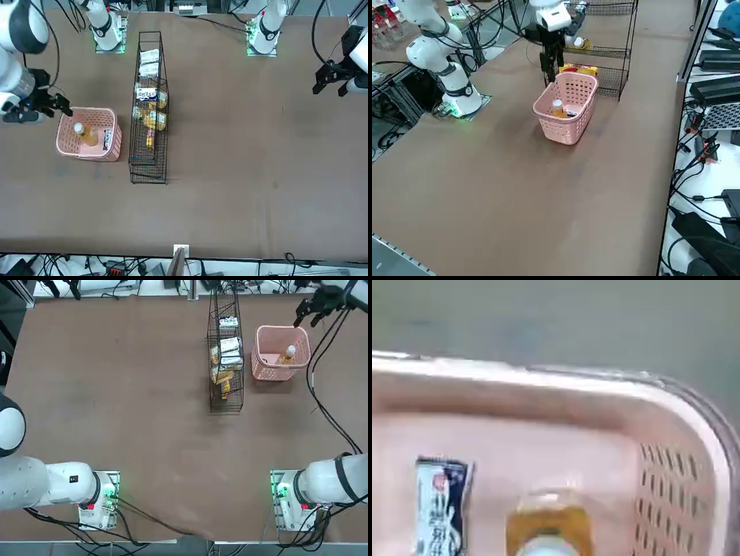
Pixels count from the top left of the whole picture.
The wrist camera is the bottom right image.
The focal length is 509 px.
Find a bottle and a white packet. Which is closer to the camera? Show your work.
Bottle: at (546, 550), depth ≈ 27.7 cm
White packet: at (440, 512), depth ≈ 41.8 cm
Depths: 27.7 < 41.8
Answer: bottle
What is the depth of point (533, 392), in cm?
29.7
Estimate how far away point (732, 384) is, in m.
0.415
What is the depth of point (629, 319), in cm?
41.2
